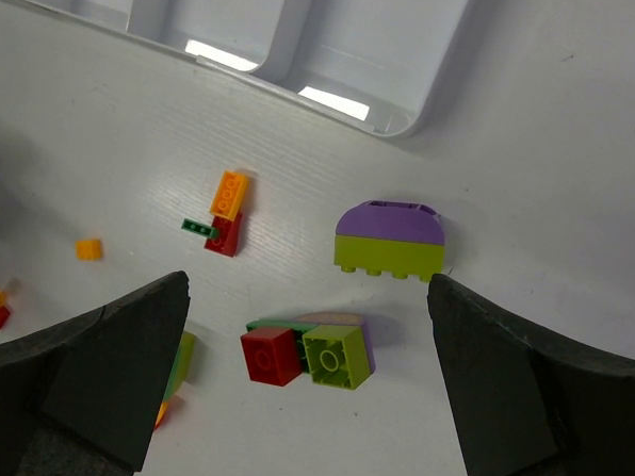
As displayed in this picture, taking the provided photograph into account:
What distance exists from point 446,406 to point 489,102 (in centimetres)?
19.8

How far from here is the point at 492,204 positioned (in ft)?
0.831

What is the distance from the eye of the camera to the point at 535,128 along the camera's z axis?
0.785ft

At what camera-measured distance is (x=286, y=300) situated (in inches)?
11.99

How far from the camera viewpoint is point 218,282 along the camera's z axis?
318 millimetres

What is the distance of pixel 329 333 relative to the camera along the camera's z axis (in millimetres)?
249

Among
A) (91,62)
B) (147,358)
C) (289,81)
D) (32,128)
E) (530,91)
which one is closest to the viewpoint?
(147,358)

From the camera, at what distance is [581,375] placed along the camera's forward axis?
6.2 centimetres

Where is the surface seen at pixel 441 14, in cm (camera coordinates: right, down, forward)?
(7.3, -13.2, 24.2)

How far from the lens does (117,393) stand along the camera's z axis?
0.329 ft

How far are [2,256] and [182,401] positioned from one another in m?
0.214

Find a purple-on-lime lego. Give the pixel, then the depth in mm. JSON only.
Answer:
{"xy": [390, 233], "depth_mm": 242}

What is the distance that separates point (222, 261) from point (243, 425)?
0.437ft

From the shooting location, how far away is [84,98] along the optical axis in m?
0.326

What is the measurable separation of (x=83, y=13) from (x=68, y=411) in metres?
0.329

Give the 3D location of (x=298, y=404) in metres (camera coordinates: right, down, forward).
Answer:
(-0.014, 0.125, 0.316)

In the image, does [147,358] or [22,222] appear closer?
[147,358]
